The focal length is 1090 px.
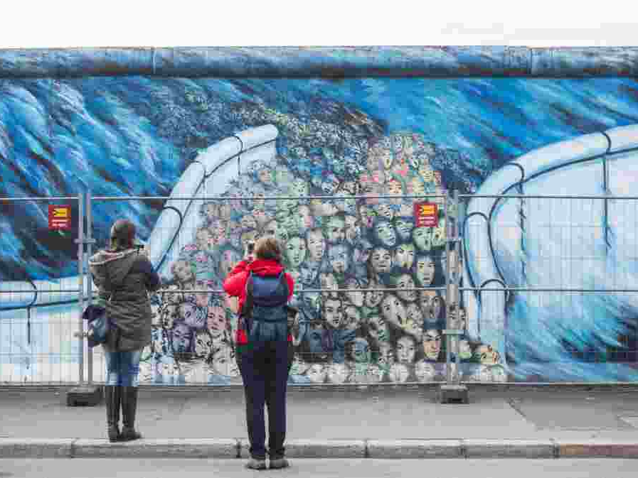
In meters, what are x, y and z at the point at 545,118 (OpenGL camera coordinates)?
(2.51, 1.33, -12.03)

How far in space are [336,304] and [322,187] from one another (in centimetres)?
133

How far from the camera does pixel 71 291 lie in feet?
36.2

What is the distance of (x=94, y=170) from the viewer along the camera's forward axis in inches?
473

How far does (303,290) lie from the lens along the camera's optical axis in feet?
36.6

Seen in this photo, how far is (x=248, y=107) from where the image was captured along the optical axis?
12033mm

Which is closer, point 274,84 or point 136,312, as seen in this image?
point 136,312

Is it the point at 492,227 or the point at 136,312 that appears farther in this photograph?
the point at 492,227

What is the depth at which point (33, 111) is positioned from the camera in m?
12.1

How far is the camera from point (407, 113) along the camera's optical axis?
39.4ft

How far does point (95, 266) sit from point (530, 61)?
558cm

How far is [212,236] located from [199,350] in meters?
1.21

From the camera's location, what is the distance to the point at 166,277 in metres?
11.7

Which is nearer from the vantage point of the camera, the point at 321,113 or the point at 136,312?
the point at 136,312

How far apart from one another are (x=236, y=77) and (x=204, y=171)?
3.63 ft

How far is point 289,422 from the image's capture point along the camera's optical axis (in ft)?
31.6

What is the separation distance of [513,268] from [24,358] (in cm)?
538

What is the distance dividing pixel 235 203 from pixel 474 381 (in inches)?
124

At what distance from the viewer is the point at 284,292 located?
8.18m

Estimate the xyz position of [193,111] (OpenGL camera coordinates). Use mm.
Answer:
(-1393, 1416, -12058)

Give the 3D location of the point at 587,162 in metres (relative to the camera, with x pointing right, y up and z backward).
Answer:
(2.96, 0.85, -11.99)
